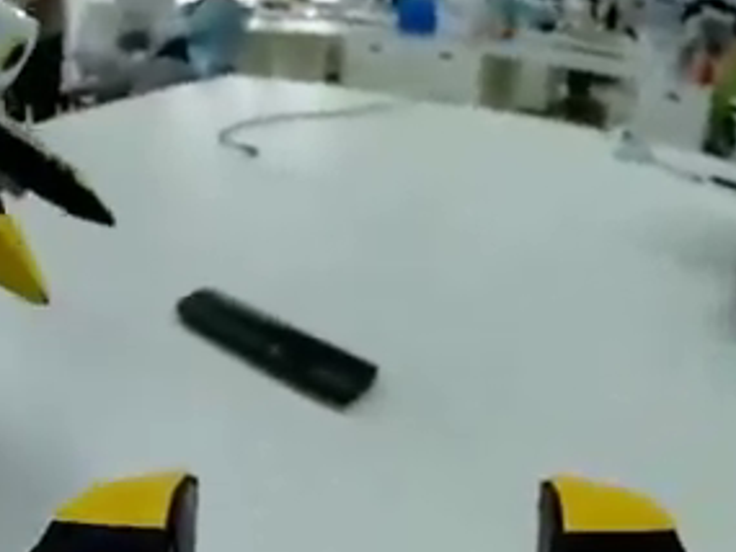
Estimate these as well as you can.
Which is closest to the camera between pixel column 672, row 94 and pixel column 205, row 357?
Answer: Pixel column 205, row 357
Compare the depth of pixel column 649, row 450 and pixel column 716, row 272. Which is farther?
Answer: Pixel column 716, row 272
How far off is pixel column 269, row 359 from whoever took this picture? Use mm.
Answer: Roughly 330 millimeters
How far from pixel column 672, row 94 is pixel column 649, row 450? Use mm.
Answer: Roughly 2543 millimeters
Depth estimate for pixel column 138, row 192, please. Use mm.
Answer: Roughly 578 millimeters
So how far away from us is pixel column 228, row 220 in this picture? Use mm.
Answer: Roughly 525 millimeters
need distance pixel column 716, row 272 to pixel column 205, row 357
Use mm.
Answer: Roughly 487 millimeters
